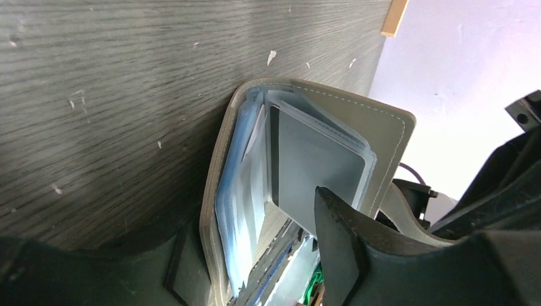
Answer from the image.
Q: What depth would a depth sensor at the camera report for the spot at pixel (x=92, y=119)? Measure in centimeters. Tell me briefly.
A: The camera is separated from the spot at pixel (x=92, y=119) by 7.6 cm.
Q: What depth would a depth sensor at the camera report for the spot at pixel (x=324, y=149)? Measure in centimeters. Tell me briefly.
A: The camera is separated from the spot at pixel (x=324, y=149) by 13.1 cm.
Q: What depth would a depth sensor at the camera report for the spot at pixel (x=182, y=155)? Measure in centimeters. Tell me briefly.
A: The camera is separated from the spot at pixel (x=182, y=155) by 11.6 cm.
Q: What depth would a depth sensor at the camera report for the spot at pixel (x=177, y=173)? Measure in centimeters. Tell me briefly.
A: The camera is separated from the spot at pixel (x=177, y=173) by 11.7 cm.
Q: What depth would a depth sensor at the camera report for the spot at pixel (x=431, y=209)? Measure in centimeters. Tell me briefly.
A: The camera is separated from the spot at pixel (x=431, y=209) by 37.7 cm.
Q: What depth would a depth sensor at the camera report for the spot at pixel (x=423, y=58)? Measure in centimeters. Tell me briefly.
A: The camera is separated from the spot at pixel (x=423, y=58) by 59.6 cm.
Q: Report the depth value at the spot at pixel (x=135, y=55). Measure in centimeters. Tell me briefly.
A: Seen from the camera, the spot at pixel (x=135, y=55) lies at a depth of 8.1 cm.
